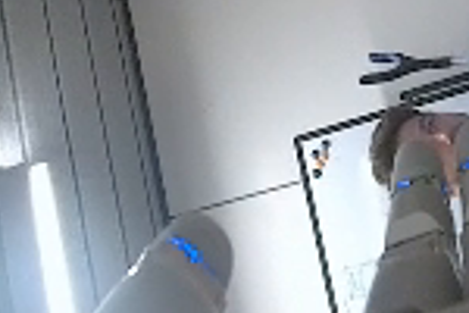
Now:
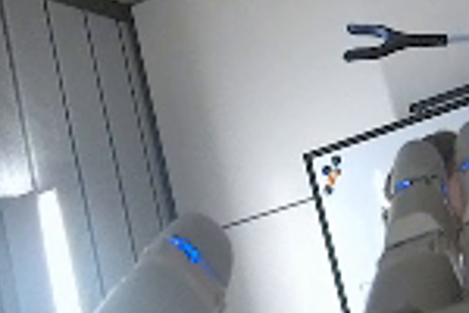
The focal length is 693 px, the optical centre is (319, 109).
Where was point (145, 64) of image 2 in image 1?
[137, 43]
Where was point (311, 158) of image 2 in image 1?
[300, 141]
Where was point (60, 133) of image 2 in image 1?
[52, 110]
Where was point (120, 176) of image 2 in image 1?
[110, 153]
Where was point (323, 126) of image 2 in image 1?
[314, 110]
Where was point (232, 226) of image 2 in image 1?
[220, 208]
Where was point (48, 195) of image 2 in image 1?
[39, 174]
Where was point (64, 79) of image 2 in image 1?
[57, 55]
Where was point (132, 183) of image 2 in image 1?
[123, 159]
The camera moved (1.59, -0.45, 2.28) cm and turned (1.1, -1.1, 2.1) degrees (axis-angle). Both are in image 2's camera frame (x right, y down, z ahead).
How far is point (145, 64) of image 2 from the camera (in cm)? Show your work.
In image 1: (137, 43)
Lens distortion: small, but non-square pixels can throw off triangulation
Estimated depth ≈ 275.0 cm
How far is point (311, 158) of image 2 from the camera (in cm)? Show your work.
In image 1: (300, 141)
Lens distortion: small, but non-square pixels can throw off triangulation
Estimated depth ≈ 216.8 cm
